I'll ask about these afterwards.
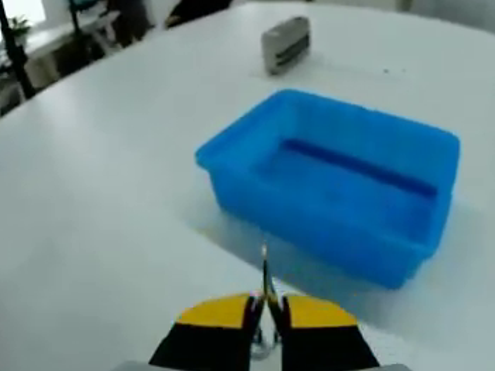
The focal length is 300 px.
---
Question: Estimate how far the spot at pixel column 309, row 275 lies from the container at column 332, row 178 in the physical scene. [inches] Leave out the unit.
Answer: 3.7

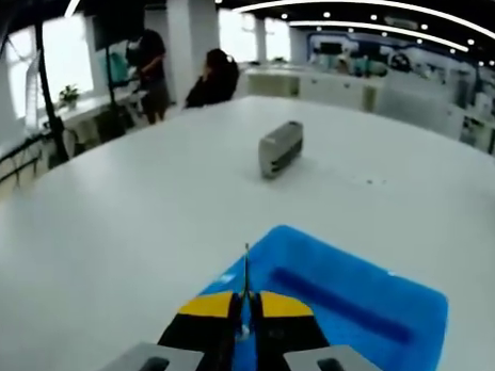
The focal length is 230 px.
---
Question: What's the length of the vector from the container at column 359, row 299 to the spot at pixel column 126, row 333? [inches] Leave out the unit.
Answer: 8.3

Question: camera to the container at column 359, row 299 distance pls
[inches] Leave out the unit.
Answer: 6.4

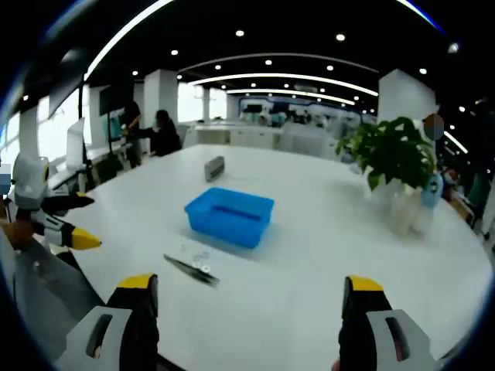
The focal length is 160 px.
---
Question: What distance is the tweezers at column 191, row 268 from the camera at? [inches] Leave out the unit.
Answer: 10.1

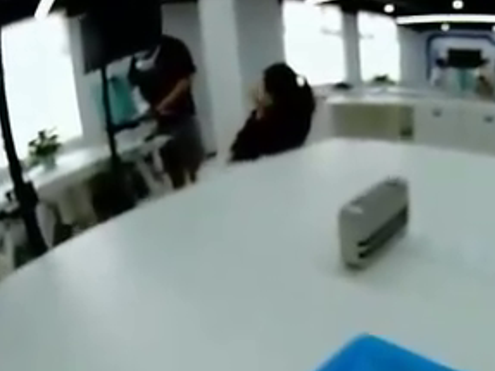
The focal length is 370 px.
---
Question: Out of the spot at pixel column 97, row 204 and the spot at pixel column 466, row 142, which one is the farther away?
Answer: spot at pixel column 97, row 204

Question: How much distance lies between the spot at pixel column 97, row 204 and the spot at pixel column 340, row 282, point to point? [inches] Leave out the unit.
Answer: 102.6

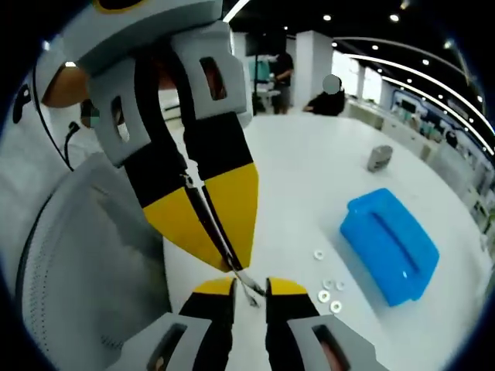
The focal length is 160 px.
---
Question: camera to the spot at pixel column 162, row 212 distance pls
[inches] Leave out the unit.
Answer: 2.5

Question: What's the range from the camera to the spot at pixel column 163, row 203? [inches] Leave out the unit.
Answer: 2.5

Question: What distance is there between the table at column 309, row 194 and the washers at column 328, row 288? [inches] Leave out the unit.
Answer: 6.9

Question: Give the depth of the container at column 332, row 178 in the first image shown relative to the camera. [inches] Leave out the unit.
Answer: 9.8

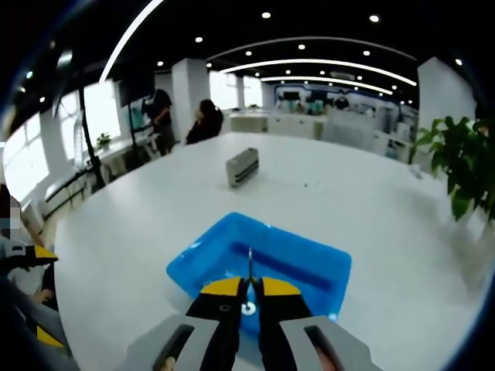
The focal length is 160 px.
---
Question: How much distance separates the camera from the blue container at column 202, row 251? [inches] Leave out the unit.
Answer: 7.5

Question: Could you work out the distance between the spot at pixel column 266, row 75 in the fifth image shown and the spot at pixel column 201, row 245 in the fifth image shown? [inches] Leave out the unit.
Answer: 73.5

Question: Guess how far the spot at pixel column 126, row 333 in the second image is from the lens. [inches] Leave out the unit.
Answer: 6.0

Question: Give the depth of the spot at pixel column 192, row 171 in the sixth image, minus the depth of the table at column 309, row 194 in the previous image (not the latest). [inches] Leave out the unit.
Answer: 8.6

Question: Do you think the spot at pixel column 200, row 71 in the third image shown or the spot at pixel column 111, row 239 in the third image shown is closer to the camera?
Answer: spot at pixel column 111, row 239 in the third image shown

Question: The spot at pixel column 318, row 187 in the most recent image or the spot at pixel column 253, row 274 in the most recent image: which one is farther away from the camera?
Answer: spot at pixel column 318, row 187 in the most recent image

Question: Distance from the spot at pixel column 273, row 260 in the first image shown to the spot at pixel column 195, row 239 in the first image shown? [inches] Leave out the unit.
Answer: 2.4

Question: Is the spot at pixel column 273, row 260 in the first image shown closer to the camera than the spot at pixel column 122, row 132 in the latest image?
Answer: yes

